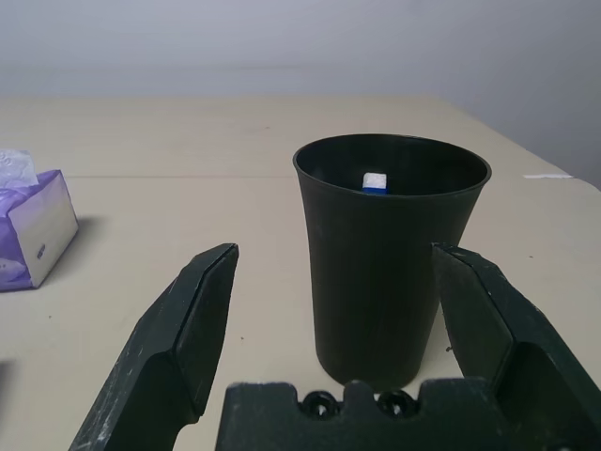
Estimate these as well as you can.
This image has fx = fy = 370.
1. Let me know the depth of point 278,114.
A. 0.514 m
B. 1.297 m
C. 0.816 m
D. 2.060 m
C. 0.816 m
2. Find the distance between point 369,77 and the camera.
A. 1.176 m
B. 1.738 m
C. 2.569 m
A. 1.176 m
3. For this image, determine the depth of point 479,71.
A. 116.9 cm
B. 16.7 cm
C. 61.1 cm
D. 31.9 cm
A. 116.9 cm
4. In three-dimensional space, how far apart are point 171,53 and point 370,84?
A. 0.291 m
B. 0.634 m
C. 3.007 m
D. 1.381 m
B. 0.634 m
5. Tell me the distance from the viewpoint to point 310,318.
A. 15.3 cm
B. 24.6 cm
B. 24.6 cm
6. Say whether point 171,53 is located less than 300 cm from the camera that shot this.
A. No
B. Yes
B. Yes
